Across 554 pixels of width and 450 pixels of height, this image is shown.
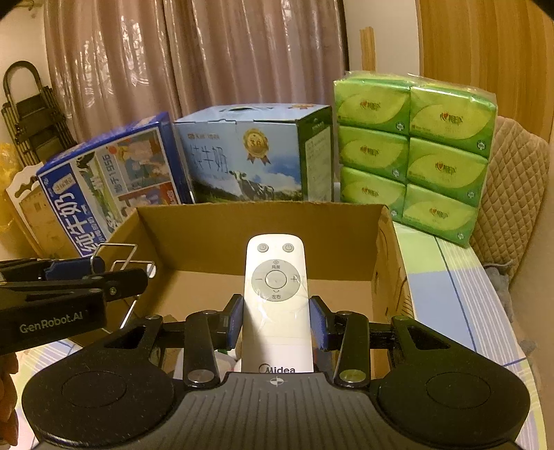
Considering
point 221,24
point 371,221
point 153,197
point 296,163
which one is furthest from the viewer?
point 221,24

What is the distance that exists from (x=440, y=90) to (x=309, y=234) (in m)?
0.280

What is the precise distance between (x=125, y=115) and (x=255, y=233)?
4.866 feet

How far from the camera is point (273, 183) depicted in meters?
0.393

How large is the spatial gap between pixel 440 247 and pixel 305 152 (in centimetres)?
27.5

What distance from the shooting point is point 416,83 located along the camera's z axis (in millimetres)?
288

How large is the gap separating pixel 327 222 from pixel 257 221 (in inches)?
3.24

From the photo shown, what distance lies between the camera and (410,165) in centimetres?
36.1

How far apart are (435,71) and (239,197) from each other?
0.486 meters

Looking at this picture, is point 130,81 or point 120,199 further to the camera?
point 130,81

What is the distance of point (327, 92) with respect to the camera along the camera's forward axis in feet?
3.837

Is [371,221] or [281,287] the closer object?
[281,287]

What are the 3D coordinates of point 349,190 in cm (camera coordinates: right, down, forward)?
(13.7, -9.3, 47.3)

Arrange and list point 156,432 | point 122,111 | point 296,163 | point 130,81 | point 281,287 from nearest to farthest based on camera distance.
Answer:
point 156,432 < point 281,287 < point 296,163 < point 130,81 < point 122,111

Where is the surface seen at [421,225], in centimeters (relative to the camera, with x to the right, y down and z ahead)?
(25.3, -2.5, 40.5)

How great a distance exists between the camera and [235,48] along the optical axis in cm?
104.0

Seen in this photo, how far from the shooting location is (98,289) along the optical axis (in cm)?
10.9

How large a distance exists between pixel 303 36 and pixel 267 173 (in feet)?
3.460

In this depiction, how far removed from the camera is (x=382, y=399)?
4.7 centimetres

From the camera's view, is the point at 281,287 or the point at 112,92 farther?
the point at 112,92

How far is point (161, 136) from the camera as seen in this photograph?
0.358m

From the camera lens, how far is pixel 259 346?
0.127m

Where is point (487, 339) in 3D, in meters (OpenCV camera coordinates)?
(0.276, 0.132, 0.237)
